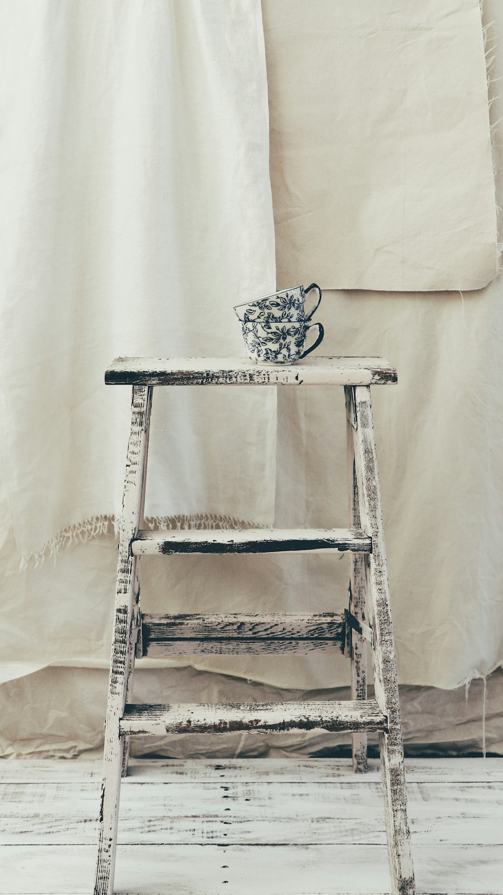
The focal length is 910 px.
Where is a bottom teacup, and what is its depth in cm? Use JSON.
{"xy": [278, 340], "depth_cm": 121.0}
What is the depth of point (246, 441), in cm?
142.6
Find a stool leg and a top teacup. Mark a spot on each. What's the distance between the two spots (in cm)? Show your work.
Stool leg: at (137, 593), depth ≈ 135.0 cm
Top teacup: at (278, 306), depth ≈ 119.5 cm
Gap in the image plane ≈ 44.9 cm
Depth gap = 135.0 − 119.5 = 15.5 cm
Straight-line distance = √(gap in the image plane² + depth gap²) = √(44.9² + 15.5²) = 47.5 cm
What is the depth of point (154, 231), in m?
1.36
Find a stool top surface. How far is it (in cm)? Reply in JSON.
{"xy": [250, 370], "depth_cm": 118.4}
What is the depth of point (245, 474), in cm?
143.5
